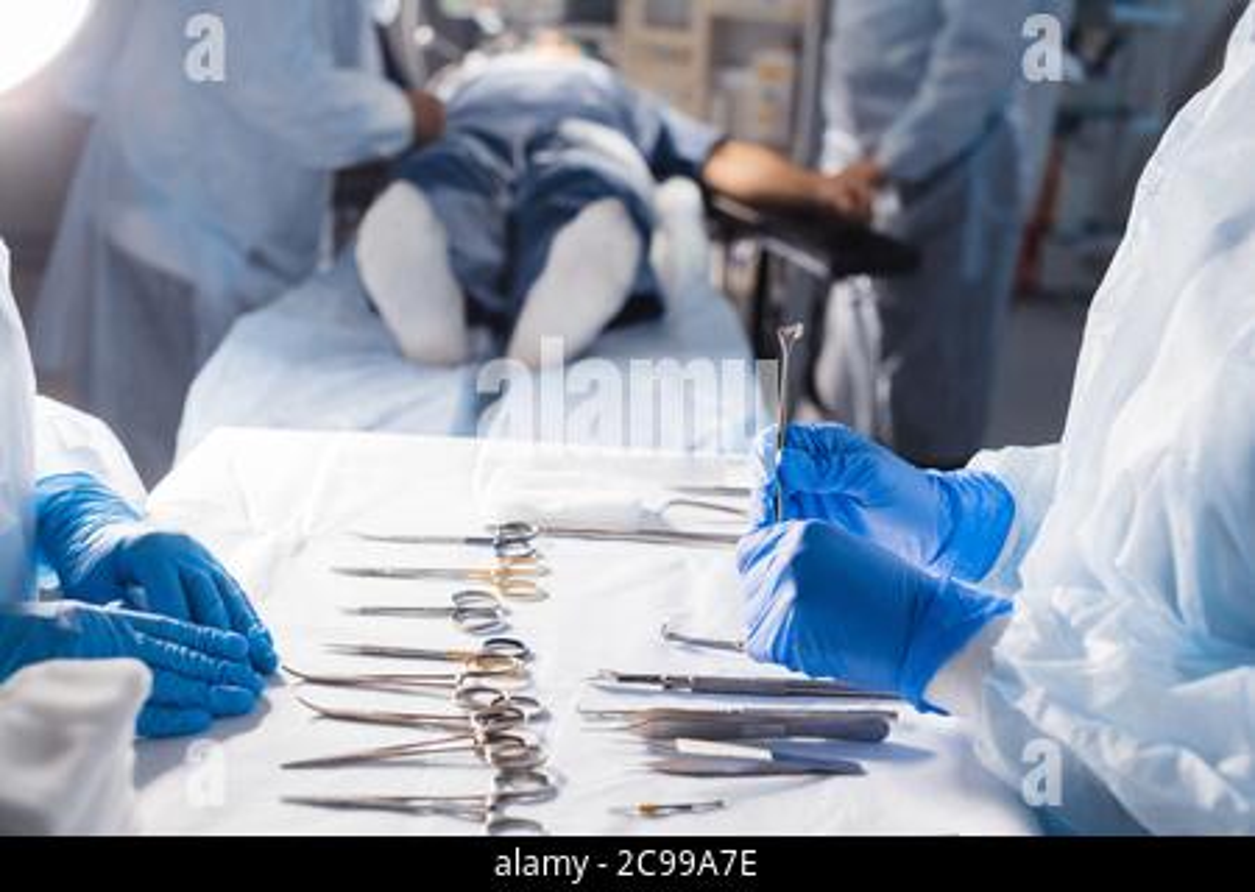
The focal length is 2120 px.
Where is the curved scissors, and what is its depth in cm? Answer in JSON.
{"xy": [461, 806], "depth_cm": 136.6}
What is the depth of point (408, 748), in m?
1.429
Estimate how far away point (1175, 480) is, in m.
1.382
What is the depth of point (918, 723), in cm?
150.8
